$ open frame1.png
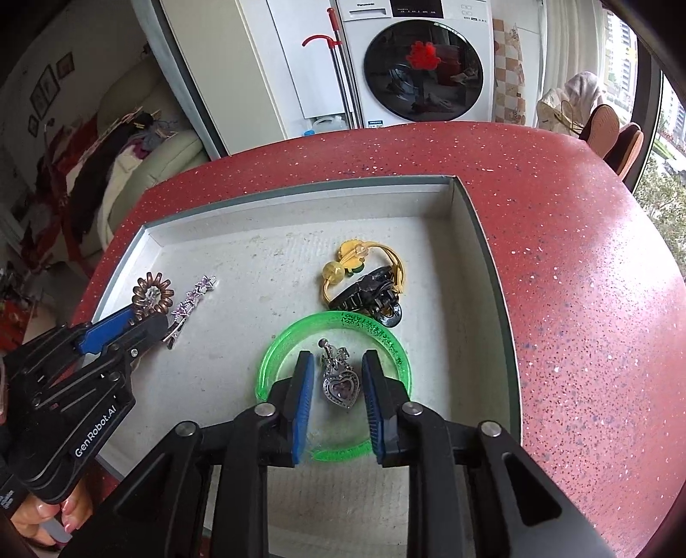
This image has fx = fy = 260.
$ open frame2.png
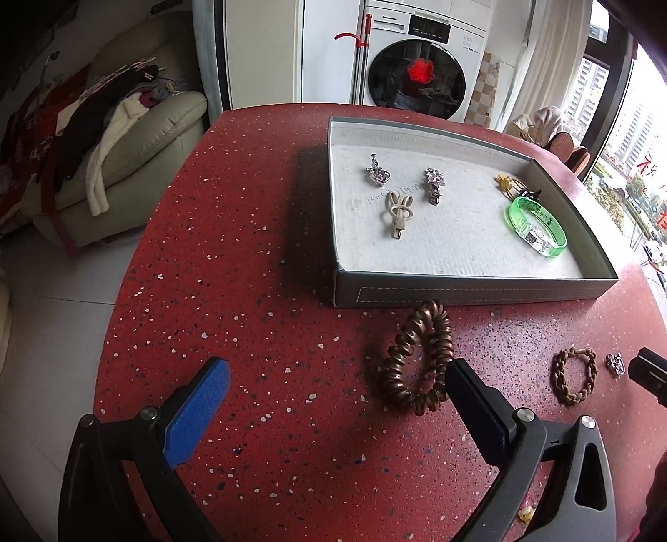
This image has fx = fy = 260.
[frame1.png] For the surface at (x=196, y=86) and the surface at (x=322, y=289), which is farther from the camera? the surface at (x=196, y=86)
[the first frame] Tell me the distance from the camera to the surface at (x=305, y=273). 17.1 cm
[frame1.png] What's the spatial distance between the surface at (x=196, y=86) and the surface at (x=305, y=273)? 97.9 cm
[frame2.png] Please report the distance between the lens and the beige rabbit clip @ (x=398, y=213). 18.9 cm
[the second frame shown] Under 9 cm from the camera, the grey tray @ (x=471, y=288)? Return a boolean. false
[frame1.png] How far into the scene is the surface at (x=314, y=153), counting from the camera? 27.2 cm
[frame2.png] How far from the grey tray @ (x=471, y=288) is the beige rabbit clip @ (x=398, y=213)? 8.6 cm
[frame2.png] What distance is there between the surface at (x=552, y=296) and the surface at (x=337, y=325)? 17.2 cm
